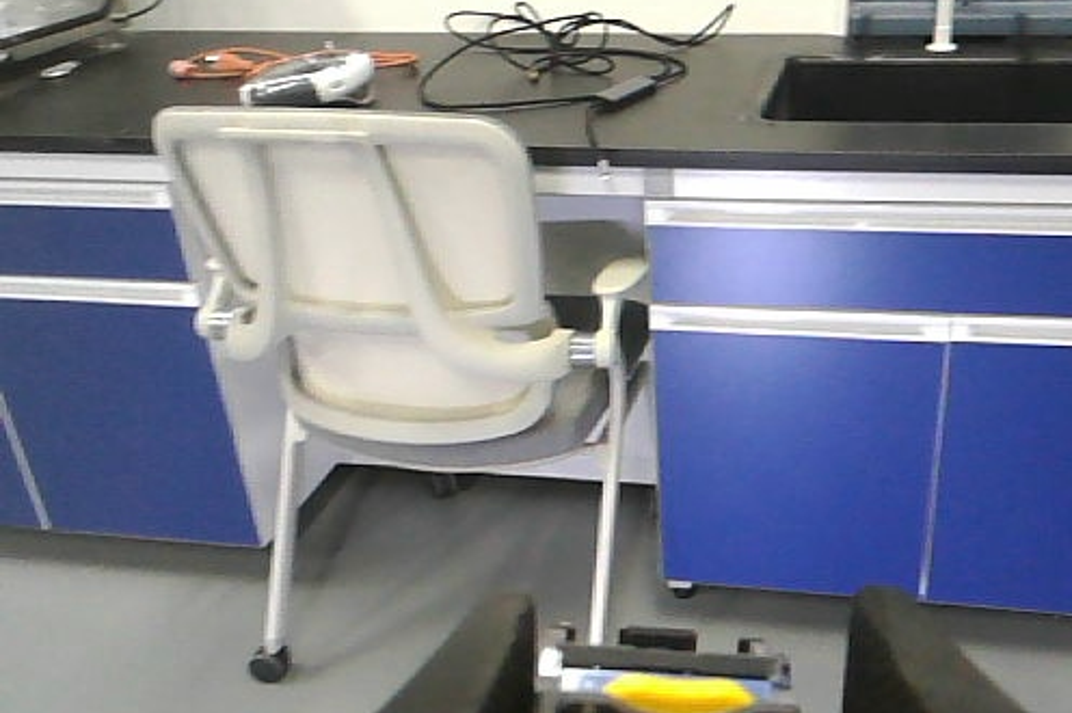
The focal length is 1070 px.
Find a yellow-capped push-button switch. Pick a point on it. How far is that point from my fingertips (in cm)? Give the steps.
Where the fingertips would meet: pixel (693, 670), depth: about 12.0 cm
Yellow-capped push-button switch: pixel (684, 698), depth: about 9.8 cm
Ahead = object depth - fingertip depth = 9.8 - 12.0 = -2.2 cm
Right of the fingertips: about -0.1 cm
Down from the fingertips: about -0.3 cm
Total distance = sqrt(ahead^2 + right^2 + down^2) = sqrt((-2.2)^2 + (-0.1)^2 + (-0.3)^2) = 2.2 cm
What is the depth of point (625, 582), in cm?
178.6
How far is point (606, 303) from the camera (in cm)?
131.6
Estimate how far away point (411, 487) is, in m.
2.057
